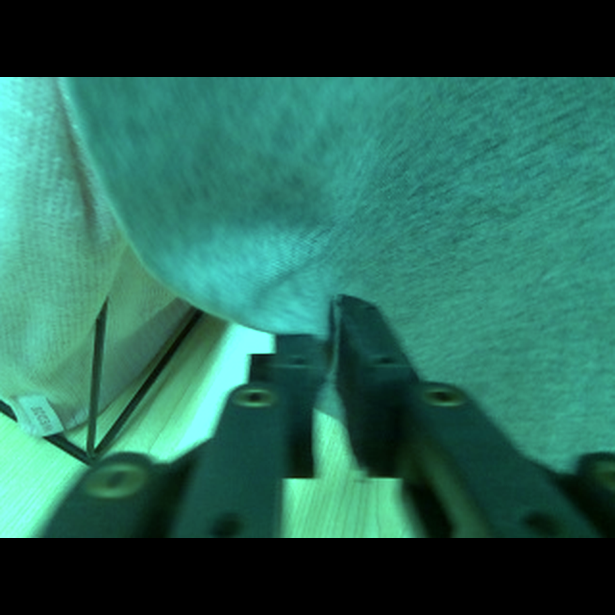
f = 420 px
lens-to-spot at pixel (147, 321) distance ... 196 millimeters.
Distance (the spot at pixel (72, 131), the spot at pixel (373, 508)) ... 196 millimeters.
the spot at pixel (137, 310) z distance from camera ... 178 millimeters.
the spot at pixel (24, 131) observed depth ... 82 millimeters.
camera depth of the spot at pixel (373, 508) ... 202 millimeters.
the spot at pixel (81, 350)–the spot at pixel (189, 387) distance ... 76 millimeters.
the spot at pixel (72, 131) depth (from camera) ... 83 millimeters.
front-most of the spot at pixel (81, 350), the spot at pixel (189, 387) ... The spot at pixel (81, 350).
